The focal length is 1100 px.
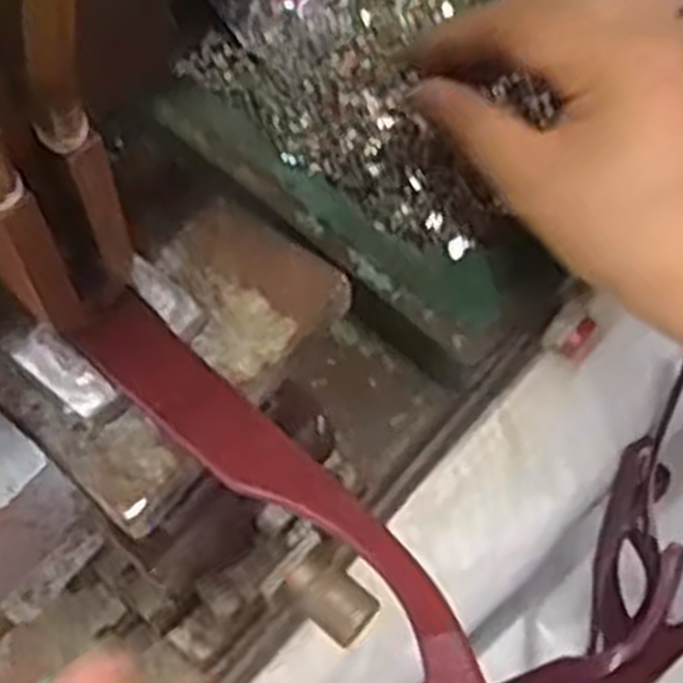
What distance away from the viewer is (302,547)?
13.51 inches

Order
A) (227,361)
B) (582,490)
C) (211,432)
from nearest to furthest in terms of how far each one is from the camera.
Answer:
(211,432), (227,361), (582,490)

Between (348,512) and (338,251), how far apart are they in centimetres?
18.6

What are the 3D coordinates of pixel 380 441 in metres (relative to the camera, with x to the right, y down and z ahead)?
(0.014, 0.036, 0.398)

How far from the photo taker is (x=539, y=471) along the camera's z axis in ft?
1.471

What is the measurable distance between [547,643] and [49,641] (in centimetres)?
25.7

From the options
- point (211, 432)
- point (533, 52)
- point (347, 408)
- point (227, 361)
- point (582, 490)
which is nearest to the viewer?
point (211, 432)

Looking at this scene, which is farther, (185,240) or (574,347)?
(574,347)

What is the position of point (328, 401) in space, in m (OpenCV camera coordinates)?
(-0.005, 0.022, 0.401)

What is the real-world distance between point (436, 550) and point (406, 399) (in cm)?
6.9

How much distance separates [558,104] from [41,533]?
0.202 meters

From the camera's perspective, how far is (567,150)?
1.116 ft

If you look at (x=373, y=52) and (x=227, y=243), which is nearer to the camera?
(x=227, y=243)

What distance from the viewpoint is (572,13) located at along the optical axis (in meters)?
0.345

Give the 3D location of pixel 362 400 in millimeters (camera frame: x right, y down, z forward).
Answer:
(8, 21, 402)

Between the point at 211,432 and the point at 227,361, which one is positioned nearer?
the point at 211,432

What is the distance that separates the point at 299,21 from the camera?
424 mm

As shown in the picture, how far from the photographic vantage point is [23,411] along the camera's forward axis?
9.88 inches

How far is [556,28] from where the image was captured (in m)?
0.342

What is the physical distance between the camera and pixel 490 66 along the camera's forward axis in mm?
360

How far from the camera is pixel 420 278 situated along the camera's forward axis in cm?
40.0

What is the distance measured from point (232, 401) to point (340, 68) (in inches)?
8.82
